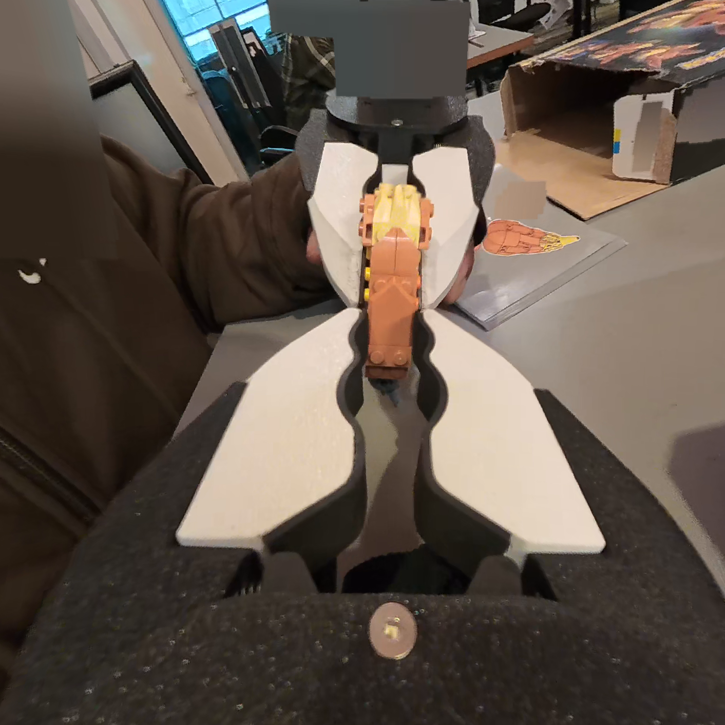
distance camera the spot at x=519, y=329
256 millimetres

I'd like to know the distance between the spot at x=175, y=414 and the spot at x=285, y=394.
255 millimetres

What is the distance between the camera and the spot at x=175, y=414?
317 millimetres

